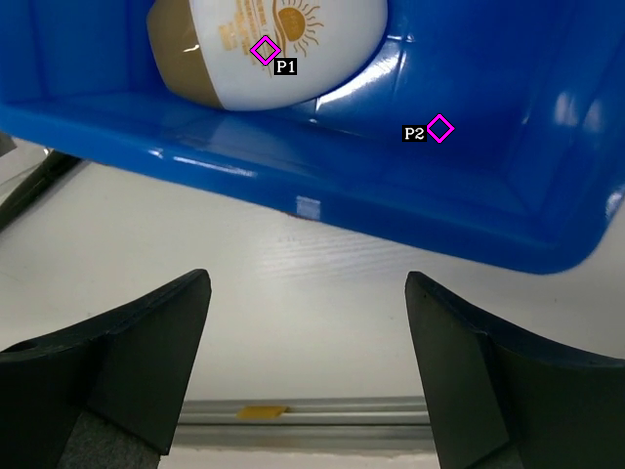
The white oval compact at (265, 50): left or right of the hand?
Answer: left
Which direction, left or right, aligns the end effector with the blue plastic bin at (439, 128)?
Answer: right
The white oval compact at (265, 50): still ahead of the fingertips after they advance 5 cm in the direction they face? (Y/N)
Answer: Y
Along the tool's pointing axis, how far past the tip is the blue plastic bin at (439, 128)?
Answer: approximately 6.7 cm
